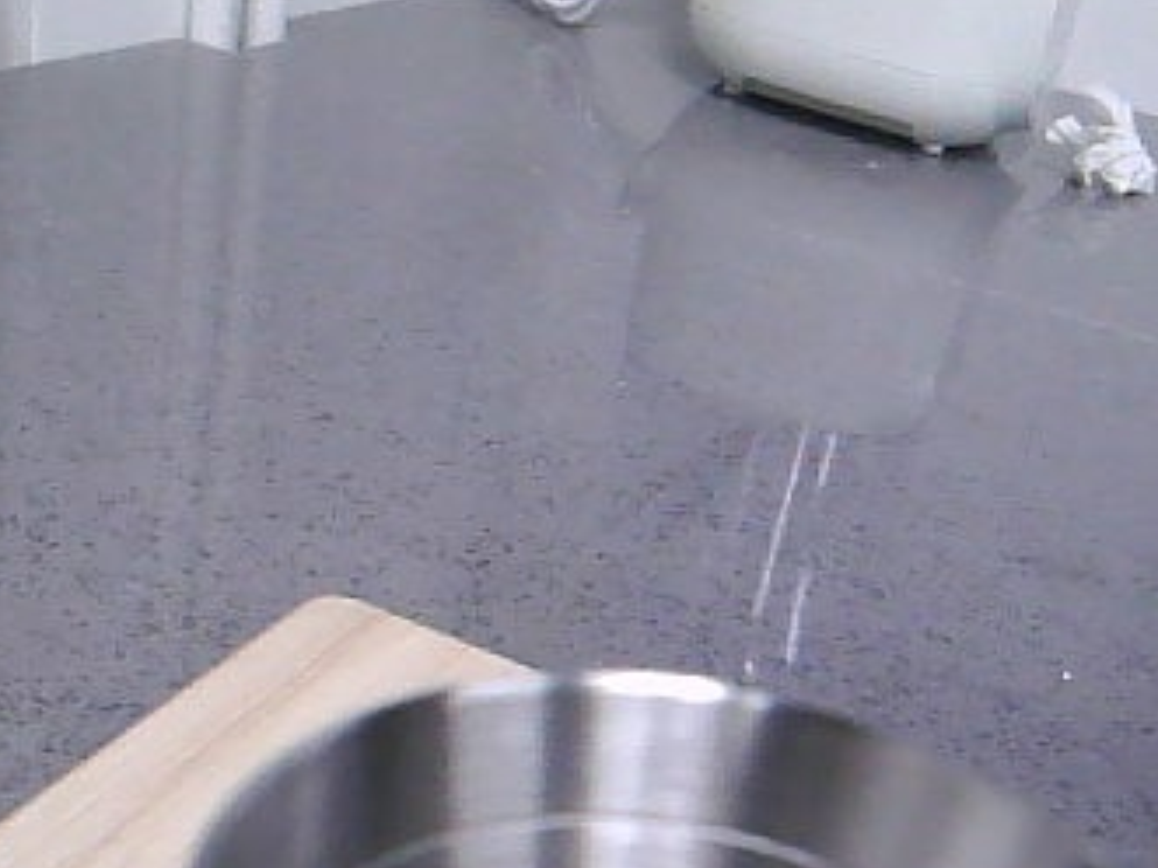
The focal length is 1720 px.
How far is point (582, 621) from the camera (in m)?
0.424
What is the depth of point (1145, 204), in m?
0.987
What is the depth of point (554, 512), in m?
0.473
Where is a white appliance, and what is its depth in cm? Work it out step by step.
Pixel: (921, 33)
Edge pixels: (697, 38), (1065, 38)
Size in the image = 1065 - 697 = 368 px
Actual size ≈ 20.6 cm
Depth = focal length × actual size / size in the image = 1720 × 20.6 / 368 = 96.3 cm
